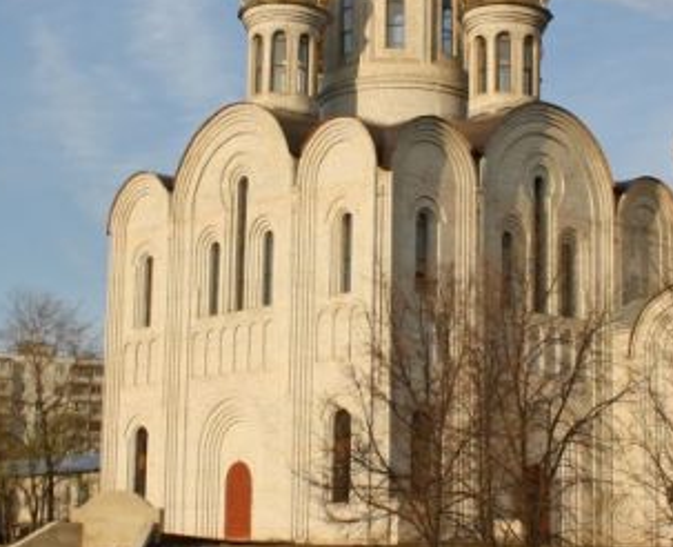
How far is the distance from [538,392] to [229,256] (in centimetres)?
1662

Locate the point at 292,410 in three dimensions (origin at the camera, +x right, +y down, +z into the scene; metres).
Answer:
(-0.96, 2.96, 39.35)

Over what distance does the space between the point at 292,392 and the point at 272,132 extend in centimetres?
624

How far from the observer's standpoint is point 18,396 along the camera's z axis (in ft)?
200

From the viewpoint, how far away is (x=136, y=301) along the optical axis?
1757 inches

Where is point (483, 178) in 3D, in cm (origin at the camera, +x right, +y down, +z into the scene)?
(329, -212, 4029)

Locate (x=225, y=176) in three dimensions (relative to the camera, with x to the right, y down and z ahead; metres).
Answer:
(-2.62, -2.29, 42.65)

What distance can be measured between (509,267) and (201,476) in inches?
362

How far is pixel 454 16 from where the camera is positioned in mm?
45491

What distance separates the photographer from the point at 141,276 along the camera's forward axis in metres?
44.7

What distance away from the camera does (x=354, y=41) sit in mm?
45390

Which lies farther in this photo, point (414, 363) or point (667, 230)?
point (667, 230)

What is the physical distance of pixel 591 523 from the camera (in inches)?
1542

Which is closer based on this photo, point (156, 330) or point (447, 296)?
point (447, 296)

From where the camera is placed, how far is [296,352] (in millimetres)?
39420

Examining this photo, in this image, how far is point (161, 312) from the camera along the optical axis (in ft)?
143

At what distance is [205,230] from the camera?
4304cm

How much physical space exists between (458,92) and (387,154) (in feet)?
21.2

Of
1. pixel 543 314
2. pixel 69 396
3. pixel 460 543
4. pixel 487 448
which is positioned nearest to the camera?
pixel 487 448

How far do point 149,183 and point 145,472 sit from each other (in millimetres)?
7033

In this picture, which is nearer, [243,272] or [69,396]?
[243,272]

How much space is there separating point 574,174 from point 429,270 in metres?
5.26

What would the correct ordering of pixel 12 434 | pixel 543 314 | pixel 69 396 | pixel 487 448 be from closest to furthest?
pixel 487 448 < pixel 543 314 < pixel 12 434 < pixel 69 396
